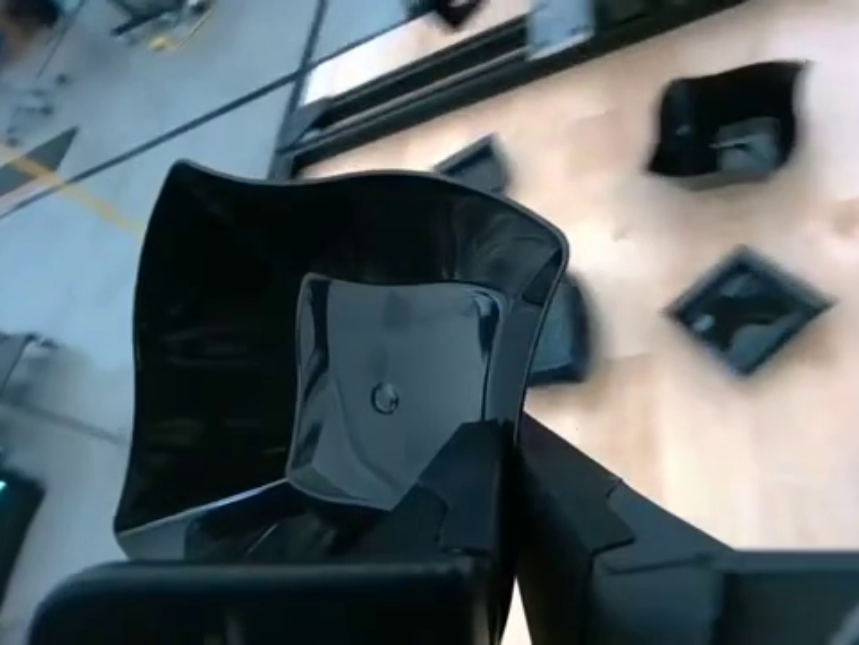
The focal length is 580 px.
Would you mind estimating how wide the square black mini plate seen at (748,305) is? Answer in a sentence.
Side to side, the width of the square black mini plate seen at (748,305) is about 6.1cm.
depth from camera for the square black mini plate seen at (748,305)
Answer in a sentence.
Along the camera's viewing axis, the square black mini plate seen at (748,305) is 32.8cm out.
